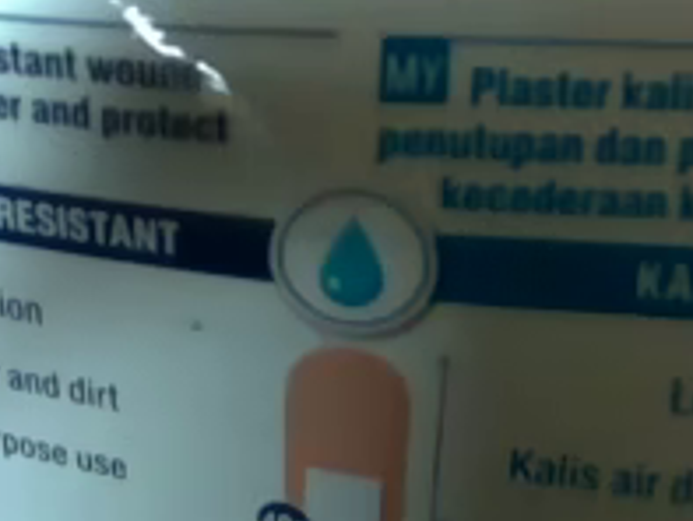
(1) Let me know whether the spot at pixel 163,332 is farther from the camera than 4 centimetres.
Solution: yep
